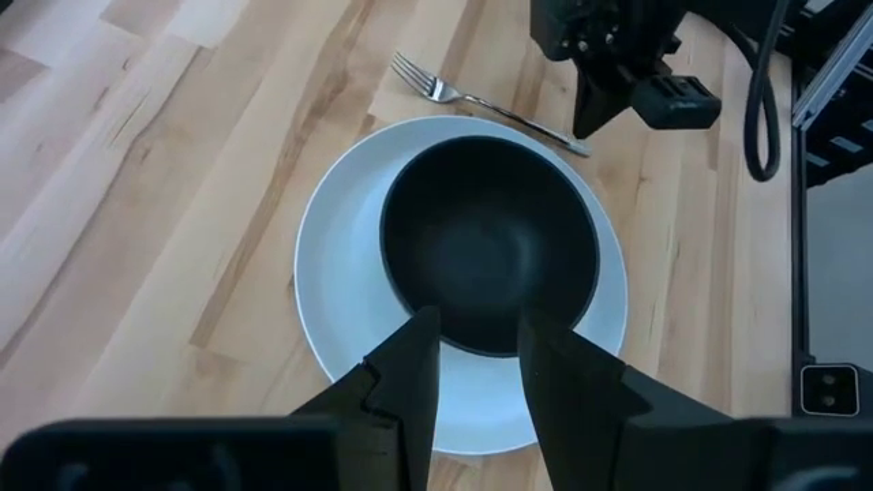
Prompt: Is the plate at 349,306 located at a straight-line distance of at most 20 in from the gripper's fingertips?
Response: yes

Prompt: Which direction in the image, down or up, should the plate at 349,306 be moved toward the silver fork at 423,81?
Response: up

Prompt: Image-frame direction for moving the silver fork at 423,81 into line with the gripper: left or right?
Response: right

